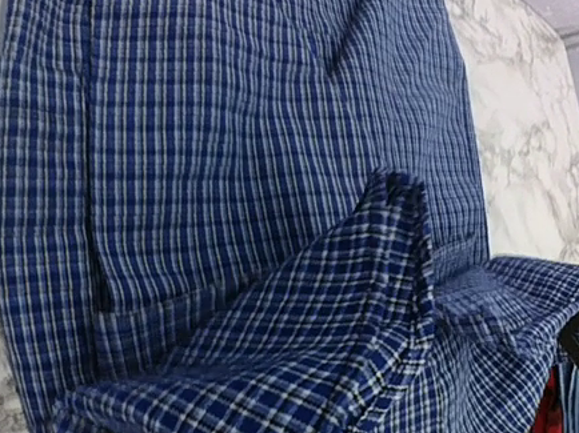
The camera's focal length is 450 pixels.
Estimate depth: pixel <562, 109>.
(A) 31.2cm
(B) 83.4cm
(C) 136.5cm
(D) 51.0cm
D
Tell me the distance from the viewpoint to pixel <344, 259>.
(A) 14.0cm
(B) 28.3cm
A
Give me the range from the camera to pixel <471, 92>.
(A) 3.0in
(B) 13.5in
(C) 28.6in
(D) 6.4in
B
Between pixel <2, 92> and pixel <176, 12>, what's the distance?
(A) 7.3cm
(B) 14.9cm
A
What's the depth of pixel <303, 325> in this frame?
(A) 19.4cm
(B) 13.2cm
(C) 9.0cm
B
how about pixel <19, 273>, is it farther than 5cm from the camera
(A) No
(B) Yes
B
